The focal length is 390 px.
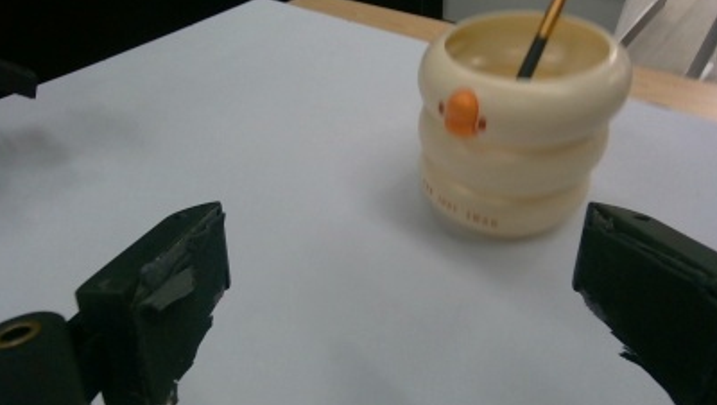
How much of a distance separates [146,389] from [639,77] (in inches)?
17.98

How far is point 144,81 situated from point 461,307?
420 mm

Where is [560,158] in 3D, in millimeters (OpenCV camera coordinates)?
(98, -21, 187)

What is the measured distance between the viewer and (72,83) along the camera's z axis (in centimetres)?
44.9

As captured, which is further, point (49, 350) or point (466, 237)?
point (466, 237)

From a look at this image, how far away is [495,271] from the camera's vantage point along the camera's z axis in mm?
216

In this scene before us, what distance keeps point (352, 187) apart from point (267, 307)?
10.3 centimetres

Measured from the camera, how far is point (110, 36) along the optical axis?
0.86 metres

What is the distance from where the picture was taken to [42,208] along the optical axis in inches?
11.87

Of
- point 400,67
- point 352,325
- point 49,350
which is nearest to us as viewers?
point 49,350

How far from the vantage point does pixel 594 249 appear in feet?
0.27

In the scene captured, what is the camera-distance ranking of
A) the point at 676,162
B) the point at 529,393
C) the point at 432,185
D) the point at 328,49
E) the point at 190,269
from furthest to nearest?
1. the point at 328,49
2. the point at 676,162
3. the point at 432,185
4. the point at 529,393
5. the point at 190,269

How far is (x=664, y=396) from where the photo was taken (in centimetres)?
16.4

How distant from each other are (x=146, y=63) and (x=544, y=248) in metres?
0.48

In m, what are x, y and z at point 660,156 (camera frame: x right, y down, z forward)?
(0.208, -0.031, 0.264)

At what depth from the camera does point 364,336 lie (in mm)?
198

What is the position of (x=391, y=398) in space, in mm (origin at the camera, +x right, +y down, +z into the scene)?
(15, 89, 176)

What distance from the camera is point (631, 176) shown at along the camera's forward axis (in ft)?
0.83

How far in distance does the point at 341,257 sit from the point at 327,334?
1.93 inches

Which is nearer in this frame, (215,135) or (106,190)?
(106,190)

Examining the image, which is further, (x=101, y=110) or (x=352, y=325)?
(x=101, y=110)

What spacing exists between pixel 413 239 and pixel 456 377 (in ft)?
0.28

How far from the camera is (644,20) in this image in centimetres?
164.4
